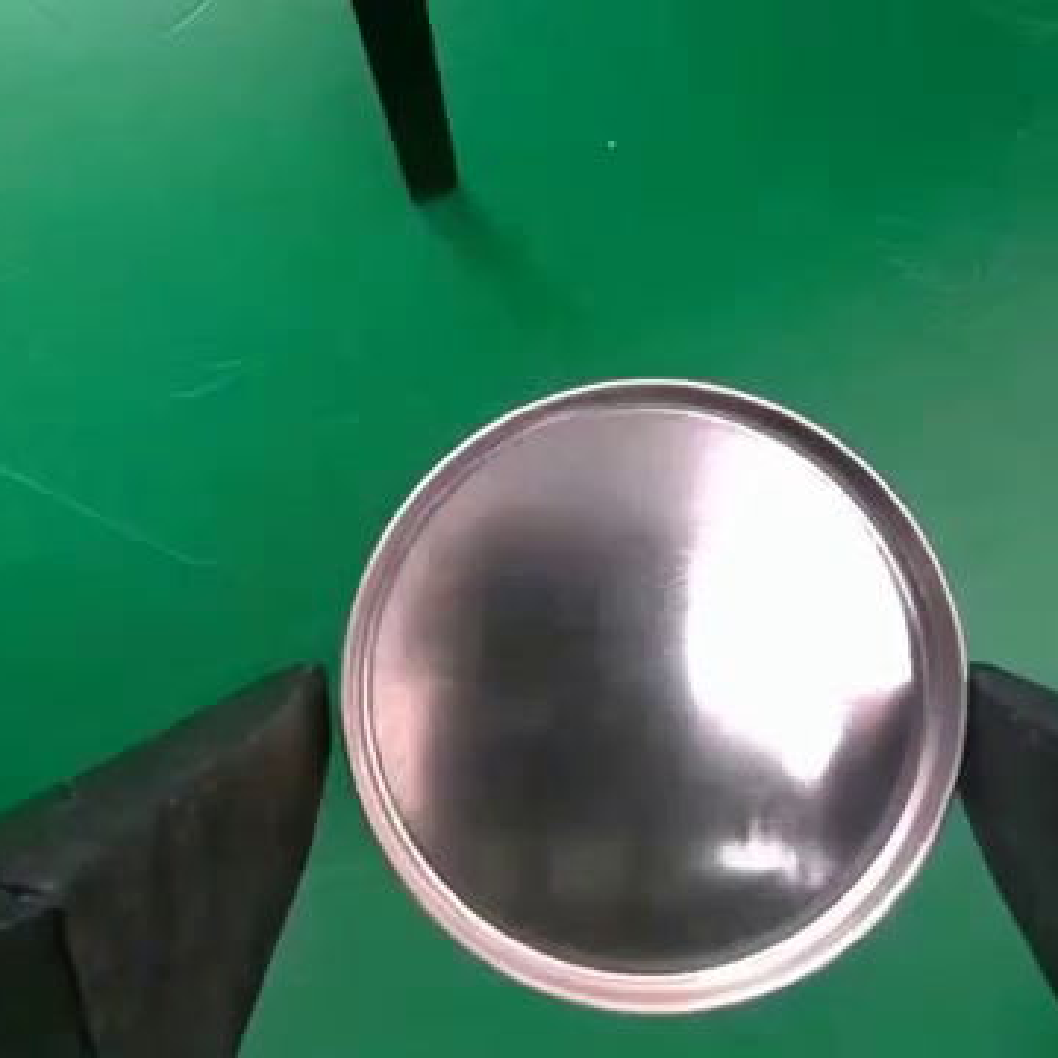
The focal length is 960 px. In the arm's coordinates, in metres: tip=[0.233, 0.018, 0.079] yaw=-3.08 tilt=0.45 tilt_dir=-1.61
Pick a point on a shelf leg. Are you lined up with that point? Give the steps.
Shelf leg: pixel (401, 107)
Going straight down, the gripper lands at: (643, 703)
Offset right in the image ≈ -0.039 m
Offset up in the image ≈ 0.117 m
Image right, in the arm's axes = (cos(yaw), sin(yaw)) = (cos(-3.08), sin(-3.08)) = (-0.998, -0.062)
Image up, in the arm's axes = (-sin(yaw), cos(yaw)) = (0.062, -0.998)
Move = offset right · image right + offset up · image up = -0.039 · (-0.998, -0.062) + 0.117 · (0.062, -0.998) = (0.046, -0.114) m
Goal = tip + move = (0.233, 0.018) + (0.046, -0.114) = (0.279, -0.096) m
Length of the move = √(0.046² + (-0.114)²) = 0.123 m
Lined up (within 0.02 m)? 0.123 ≥ 0.02, so no
